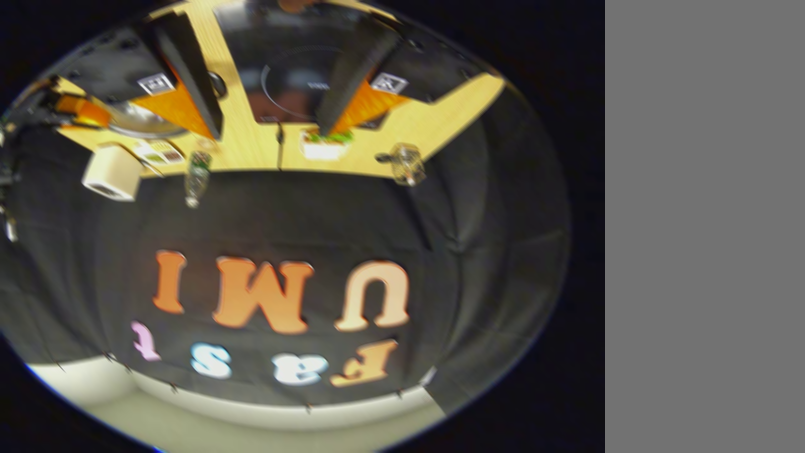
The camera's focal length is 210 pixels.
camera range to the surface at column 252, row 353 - 612mm
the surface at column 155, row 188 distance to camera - 729mm
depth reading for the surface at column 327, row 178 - 790mm
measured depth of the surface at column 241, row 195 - 751mm
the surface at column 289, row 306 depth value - 658mm
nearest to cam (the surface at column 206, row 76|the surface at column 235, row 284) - the surface at column 206, row 76
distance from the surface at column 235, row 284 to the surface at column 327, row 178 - 580mm
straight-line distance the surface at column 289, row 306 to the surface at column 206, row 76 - 718mm
